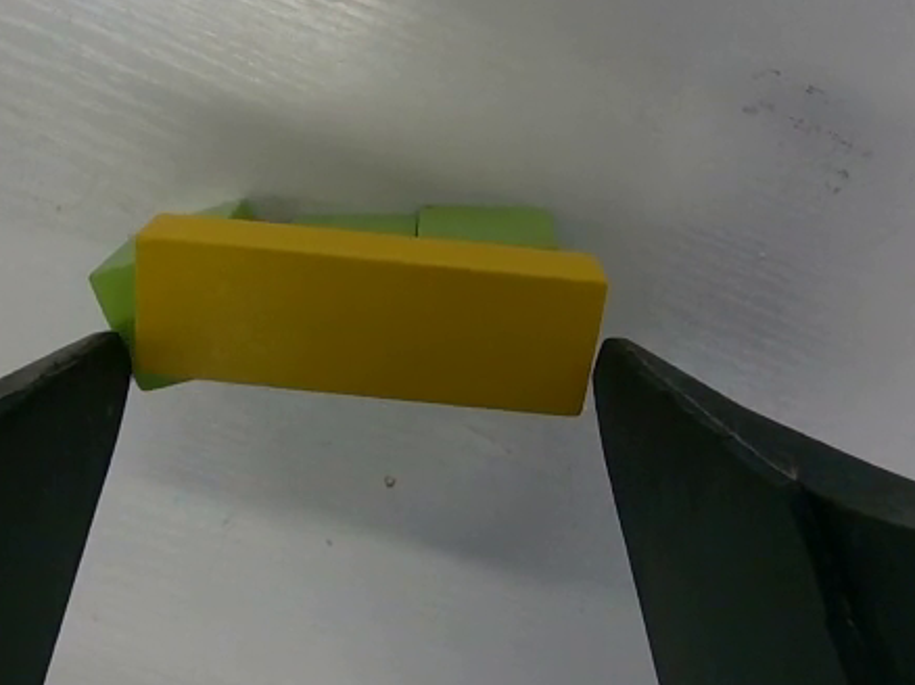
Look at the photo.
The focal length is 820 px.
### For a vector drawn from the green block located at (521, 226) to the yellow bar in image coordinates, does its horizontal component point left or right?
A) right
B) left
B)

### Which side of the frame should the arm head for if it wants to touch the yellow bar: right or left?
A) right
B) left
B)

